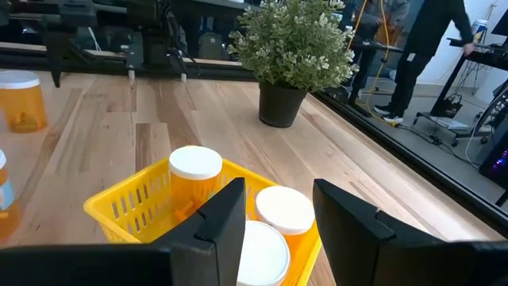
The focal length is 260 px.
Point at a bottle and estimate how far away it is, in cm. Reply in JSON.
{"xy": [9, 206], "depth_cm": 20.4}
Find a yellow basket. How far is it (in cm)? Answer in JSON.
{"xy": [129, 207], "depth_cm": 20.8}
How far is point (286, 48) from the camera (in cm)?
37.1
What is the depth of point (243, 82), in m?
0.65
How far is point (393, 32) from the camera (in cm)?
264.5
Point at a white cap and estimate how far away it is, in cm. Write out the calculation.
Pixel: (194, 160)
Opposite edges: (169, 162), (221, 162)
Span in the image = 221 - 169 = 52 px
Actual span: about 4.3 cm
Depth = focal length * actual span / span in the image = 260 * 4.3 / 52 = 21.5 cm
